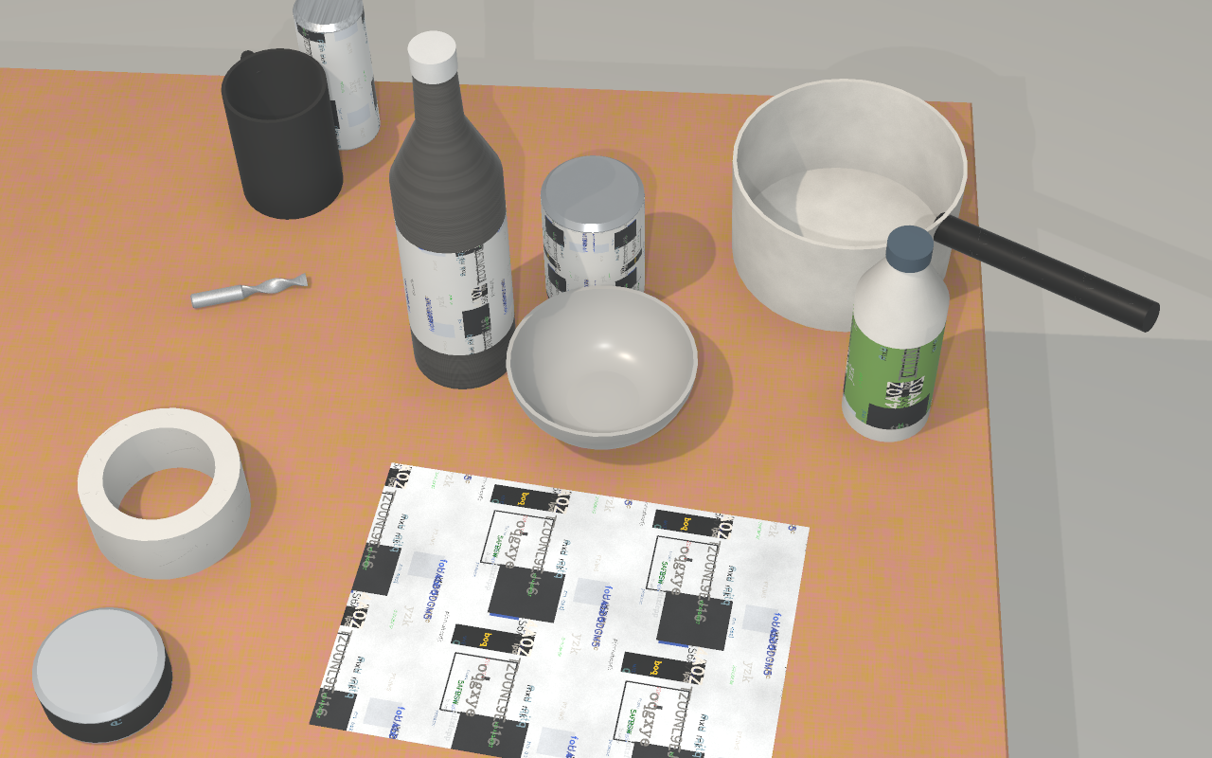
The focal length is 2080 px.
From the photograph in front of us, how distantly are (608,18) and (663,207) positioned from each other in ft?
3.990

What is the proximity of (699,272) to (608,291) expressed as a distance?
0.103m

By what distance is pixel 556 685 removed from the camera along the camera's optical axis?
135.5cm

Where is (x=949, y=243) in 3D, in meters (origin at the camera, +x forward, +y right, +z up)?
(1.468, 0.243, 0.096)

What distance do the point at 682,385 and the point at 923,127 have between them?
11.01 inches

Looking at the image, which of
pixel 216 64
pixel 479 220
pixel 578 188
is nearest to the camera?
pixel 479 220

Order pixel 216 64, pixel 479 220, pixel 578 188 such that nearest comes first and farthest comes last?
1. pixel 479 220
2. pixel 578 188
3. pixel 216 64

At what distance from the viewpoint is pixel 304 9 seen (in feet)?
5.107

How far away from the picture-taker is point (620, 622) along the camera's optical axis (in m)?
1.384

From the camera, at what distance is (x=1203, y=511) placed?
228.0cm

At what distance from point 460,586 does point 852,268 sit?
0.356m

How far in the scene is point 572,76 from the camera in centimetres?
270.8

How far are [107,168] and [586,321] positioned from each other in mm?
423

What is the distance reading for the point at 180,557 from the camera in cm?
139.3

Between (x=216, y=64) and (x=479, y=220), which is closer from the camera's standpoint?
(x=479, y=220)

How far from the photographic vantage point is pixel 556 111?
167.5 cm

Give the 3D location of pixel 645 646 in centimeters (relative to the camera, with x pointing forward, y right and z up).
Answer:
(137.2, 2.6, -17.7)

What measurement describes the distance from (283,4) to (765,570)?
1625mm

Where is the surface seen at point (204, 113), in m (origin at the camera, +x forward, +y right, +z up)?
(1.680, -0.325, 0.215)

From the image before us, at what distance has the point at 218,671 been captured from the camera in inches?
53.78

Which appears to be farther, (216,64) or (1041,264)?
(216,64)

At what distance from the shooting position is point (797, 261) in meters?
1.482

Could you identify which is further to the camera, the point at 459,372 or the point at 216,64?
the point at 216,64
